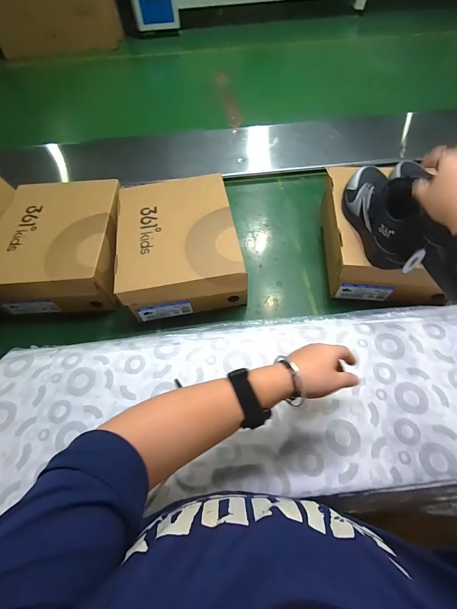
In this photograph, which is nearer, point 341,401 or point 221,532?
point 221,532

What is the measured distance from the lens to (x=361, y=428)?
42.3cm

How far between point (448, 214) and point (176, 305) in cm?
44.1

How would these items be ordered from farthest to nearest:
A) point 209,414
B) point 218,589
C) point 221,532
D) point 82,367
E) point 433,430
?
point 82,367 → point 433,430 → point 209,414 → point 221,532 → point 218,589

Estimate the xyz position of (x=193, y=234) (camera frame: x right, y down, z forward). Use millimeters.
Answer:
(-70, -139, 569)

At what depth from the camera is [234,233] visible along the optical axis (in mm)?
568

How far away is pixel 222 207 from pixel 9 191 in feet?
1.618

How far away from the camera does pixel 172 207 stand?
23.76 inches

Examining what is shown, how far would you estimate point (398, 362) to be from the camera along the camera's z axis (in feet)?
1.549

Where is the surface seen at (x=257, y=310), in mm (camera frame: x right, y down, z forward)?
(62, 13, 612)

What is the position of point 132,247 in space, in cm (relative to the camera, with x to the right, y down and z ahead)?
(-18.5, -11.0, 55.2)

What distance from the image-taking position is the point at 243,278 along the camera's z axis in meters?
0.521

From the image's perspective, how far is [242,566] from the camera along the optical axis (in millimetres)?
167

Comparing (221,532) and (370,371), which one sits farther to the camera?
(370,371)

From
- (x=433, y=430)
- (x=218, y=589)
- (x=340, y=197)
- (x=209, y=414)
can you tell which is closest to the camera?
(x=218, y=589)

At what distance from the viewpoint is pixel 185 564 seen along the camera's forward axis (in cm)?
17.2

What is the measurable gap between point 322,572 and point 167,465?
6.06 inches

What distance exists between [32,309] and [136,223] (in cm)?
27.9

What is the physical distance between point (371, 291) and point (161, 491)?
1.667ft

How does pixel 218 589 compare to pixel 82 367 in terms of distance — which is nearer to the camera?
pixel 218 589

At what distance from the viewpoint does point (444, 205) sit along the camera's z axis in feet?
1.057

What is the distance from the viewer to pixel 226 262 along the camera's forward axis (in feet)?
1.742

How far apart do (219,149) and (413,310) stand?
670 mm
